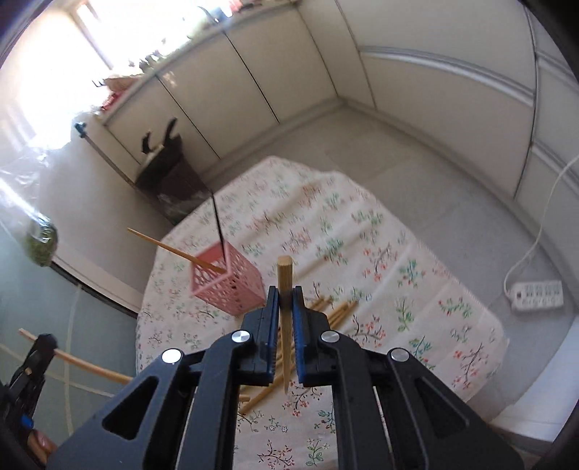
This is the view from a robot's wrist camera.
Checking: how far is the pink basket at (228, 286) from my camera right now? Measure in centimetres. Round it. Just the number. 29
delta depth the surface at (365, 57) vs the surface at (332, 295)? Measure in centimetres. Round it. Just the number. 32
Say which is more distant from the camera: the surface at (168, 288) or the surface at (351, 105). surface at (351, 105)
